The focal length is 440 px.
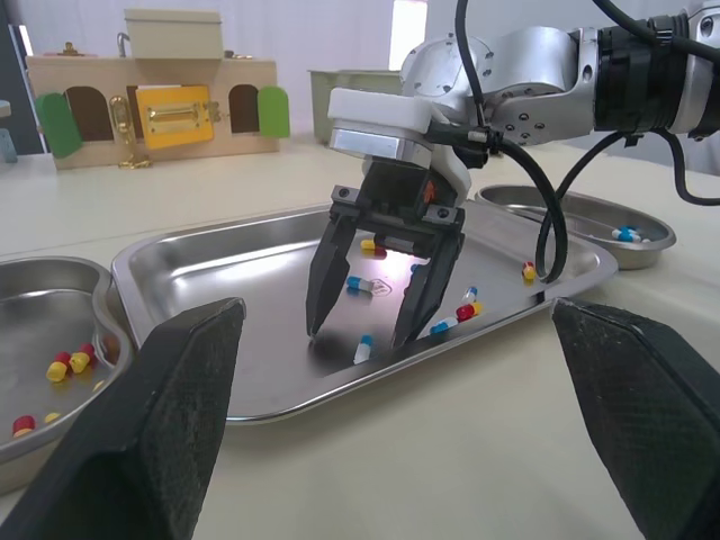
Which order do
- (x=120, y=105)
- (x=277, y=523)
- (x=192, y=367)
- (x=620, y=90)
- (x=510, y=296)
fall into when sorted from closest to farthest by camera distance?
(x=192, y=367) < (x=277, y=523) < (x=620, y=90) < (x=510, y=296) < (x=120, y=105)

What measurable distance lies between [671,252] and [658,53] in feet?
0.694

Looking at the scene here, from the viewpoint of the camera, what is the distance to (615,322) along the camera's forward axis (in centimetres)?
7.9

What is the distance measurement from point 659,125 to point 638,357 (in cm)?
23.1

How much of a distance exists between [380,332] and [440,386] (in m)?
0.053

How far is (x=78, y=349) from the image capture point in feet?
0.744

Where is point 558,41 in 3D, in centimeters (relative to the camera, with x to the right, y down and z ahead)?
(10.2, -12.4, 23.6)

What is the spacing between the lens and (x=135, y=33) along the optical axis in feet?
1.752

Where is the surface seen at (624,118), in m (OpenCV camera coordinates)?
(0.143, -0.085, 0.245)

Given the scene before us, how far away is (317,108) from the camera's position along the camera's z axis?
0.721 m

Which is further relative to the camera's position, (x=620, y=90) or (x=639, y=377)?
(x=620, y=90)

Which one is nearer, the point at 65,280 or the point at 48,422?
the point at 48,422

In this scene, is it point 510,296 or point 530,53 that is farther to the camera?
point 510,296

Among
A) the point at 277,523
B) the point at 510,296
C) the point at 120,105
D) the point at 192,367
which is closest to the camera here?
the point at 192,367

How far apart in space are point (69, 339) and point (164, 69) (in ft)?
1.555

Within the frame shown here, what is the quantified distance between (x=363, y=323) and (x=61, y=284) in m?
0.193

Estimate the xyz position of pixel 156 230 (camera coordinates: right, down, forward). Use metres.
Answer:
(-0.186, -0.037, 0.386)

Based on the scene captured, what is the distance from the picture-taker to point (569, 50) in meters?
0.238

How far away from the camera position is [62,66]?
1.753ft

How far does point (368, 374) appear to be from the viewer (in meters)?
0.194

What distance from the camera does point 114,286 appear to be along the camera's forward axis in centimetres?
25.8

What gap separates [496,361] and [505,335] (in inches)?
1.09

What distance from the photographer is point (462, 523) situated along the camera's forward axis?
0.152m
